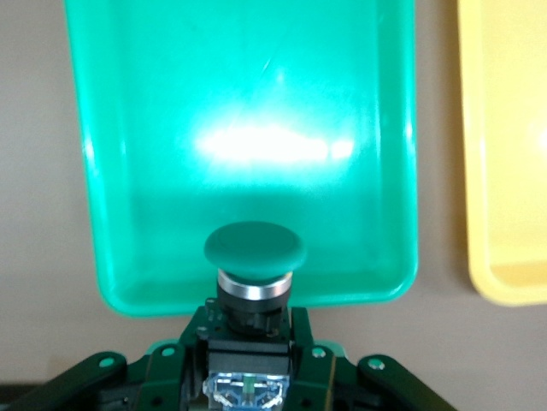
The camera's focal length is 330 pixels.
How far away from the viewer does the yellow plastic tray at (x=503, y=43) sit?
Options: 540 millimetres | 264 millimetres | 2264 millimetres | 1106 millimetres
264 millimetres
